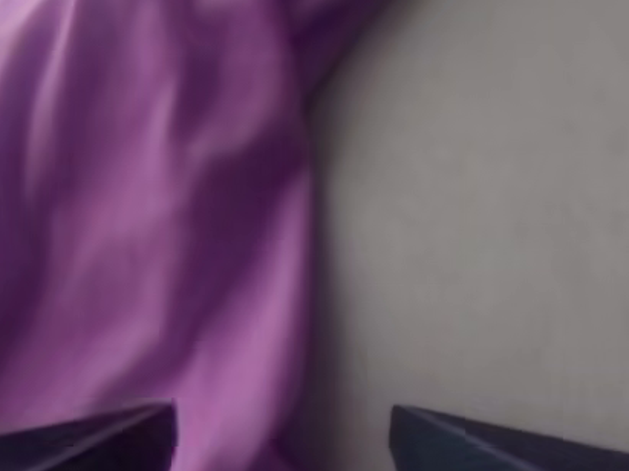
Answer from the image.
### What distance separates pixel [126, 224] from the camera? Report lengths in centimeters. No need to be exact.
It's roughly 14 centimeters from the lens.

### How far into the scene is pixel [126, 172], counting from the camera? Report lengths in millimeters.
Looks like 137 millimeters.

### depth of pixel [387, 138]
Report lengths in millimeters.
Roughly 137 millimeters from the viewpoint.

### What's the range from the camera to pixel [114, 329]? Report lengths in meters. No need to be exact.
Pixel [114, 329] sits about 0.14 meters away.

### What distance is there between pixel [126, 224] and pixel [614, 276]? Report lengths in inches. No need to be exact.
Approximately 5 inches.

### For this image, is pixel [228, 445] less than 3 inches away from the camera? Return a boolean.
false

